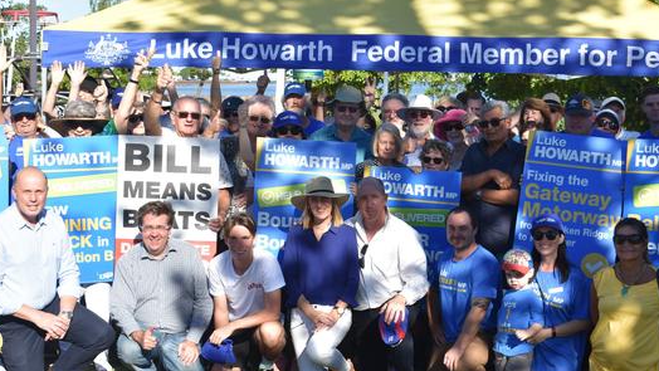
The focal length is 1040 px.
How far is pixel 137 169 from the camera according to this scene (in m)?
8.46

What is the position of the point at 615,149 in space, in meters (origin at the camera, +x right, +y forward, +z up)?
(2.18, 7.96, 0.28)

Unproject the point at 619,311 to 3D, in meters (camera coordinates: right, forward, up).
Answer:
(1.90, 6.87, -0.83)

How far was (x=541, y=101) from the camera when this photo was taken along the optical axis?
9.21 m

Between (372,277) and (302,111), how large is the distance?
2783 mm

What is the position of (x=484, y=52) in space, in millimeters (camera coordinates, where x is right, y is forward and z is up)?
(1222, 8208, 1049)

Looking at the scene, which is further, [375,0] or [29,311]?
[375,0]

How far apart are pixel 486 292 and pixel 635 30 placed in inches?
96.9

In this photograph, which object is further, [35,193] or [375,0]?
[375,0]

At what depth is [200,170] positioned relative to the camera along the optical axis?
8482 mm

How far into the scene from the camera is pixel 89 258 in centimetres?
842

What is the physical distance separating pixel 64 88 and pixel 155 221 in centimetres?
2401

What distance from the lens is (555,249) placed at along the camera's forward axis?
731 cm

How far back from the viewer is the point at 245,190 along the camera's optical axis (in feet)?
29.0

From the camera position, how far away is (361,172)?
865cm

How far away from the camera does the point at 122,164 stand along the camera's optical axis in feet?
27.8

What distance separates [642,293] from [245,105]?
3.84 m

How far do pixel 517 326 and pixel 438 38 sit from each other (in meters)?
2.38

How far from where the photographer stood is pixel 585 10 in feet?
28.2

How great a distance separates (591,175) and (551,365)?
1.58 meters
